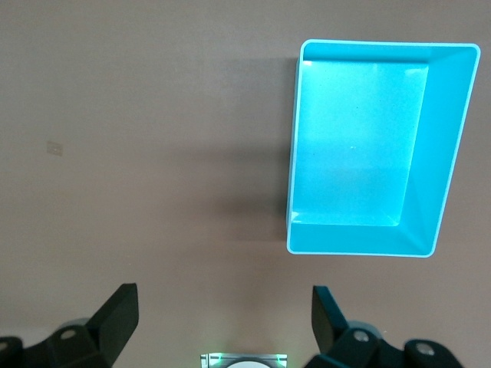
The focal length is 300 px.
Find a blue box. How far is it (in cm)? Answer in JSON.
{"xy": [380, 107], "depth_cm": 51.4}
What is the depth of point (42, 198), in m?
0.57
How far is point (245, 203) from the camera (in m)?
0.56
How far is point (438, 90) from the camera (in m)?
0.47
